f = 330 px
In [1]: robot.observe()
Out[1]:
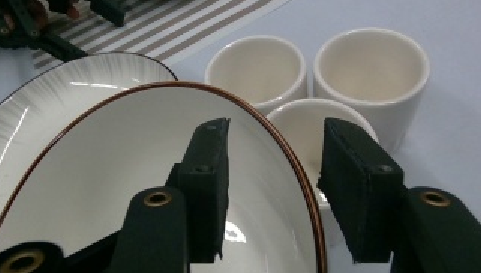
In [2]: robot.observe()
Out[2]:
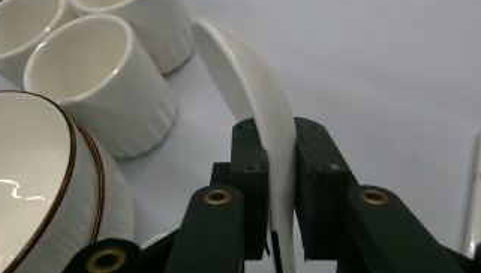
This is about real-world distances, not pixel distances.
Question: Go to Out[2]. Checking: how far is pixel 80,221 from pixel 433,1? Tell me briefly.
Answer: About 25.8 cm.

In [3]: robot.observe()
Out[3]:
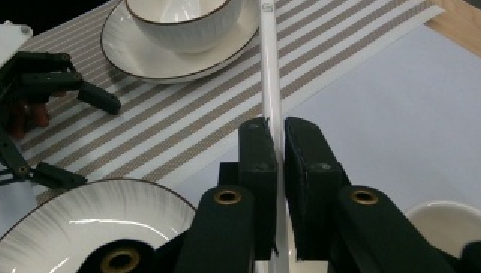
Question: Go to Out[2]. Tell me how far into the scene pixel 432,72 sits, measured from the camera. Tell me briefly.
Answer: 20.0 cm from the camera.

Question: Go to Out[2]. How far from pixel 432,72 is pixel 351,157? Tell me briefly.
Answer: Approximately 7.9 cm.

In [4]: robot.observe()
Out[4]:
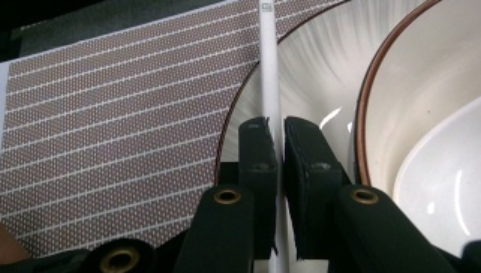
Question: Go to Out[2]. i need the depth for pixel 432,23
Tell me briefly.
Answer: It's 21.7 cm away.

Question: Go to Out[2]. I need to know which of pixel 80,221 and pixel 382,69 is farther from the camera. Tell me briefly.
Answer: Pixel 382,69 is deeper.

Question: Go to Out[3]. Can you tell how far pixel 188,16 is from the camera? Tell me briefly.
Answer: I'd estimate 34.5 cm.

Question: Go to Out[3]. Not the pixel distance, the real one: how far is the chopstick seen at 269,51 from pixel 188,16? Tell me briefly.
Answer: Roughly 25.2 cm.

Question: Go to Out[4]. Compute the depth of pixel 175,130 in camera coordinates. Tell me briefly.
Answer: 17.4 cm, roughly.

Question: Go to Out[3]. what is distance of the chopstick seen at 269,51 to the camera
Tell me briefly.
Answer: Close to 12.1 cm.

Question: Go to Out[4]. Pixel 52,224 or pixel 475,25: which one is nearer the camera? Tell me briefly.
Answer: Pixel 475,25 is closer to the camera.

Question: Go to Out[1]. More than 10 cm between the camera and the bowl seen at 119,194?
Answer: yes

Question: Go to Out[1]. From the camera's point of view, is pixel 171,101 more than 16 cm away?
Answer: no

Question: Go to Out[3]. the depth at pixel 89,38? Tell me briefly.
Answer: It's about 40.8 cm away.

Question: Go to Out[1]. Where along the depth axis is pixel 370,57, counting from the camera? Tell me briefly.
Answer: I'd estimate 20.7 cm.

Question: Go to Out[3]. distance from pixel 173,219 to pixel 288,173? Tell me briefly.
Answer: Close to 16.9 cm.

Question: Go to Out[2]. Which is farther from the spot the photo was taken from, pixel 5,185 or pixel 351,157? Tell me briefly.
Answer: I think pixel 351,157.

